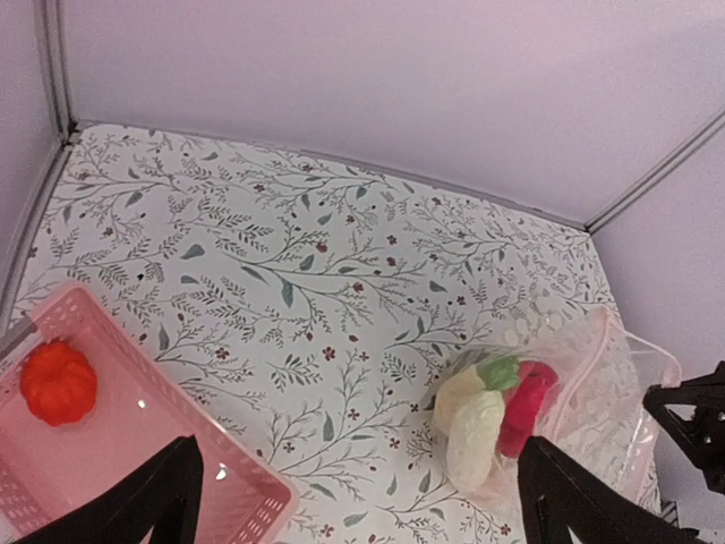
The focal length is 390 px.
Q1. What's the approach distance from the fingertips to the pink basket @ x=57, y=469, in cm?
A1. 9 cm.

Q2. What's the approach distance from the fingertips to the orange pumpkin, in cm?
A2. 13 cm.

Q3. What is the lateral distance, with direction, from the gripper tips to the orange pumpkin, in cm?
A3. Left 27 cm.

Q4. Across and up/down, how far is the pink basket from where the TCP is pointing, in cm?
A4. Left 30 cm, then down 21 cm.

